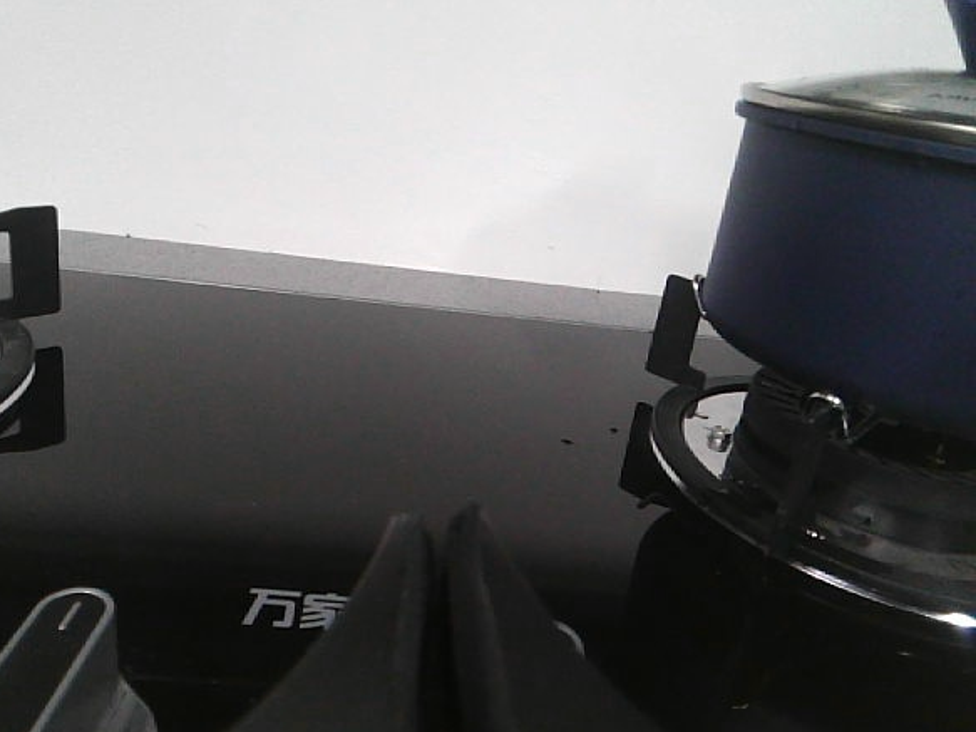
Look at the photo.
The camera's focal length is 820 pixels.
[request] Needed: the hand-frame displacement taking the fingertips to the steel-rimmed lid @ (859,108).
1. left by 13 centimeters, up by 5 centimeters, forward by 16 centimeters 2. left by 13 centimeters, down by 5 centimeters, forward by 16 centimeters 3. right by 13 centimeters, up by 5 centimeters, forward by 16 centimeters 4. right by 13 centimeters, down by 5 centimeters, forward by 16 centimeters
[reply] 3. right by 13 centimeters, up by 5 centimeters, forward by 16 centimeters
[request] How far past the fingertips, in the pointing direction, is the silver control knob @ (47,684)? A rough figure will do.
[reply] 3 centimeters
[request] What vertical offset, in the gripper frame, lies between the silver control knob @ (47,684) and the gripper's approach axis?
1. up by 4 centimeters 2. down by 4 centimeters
[reply] 2. down by 4 centimeters
[request] Where does the silver control knob @ (47,684) sit laterally compared with the fingertips?
1. left by 7 centimeters 2. right by 7 centimeters
[reply] 1. left by 7 centimeters
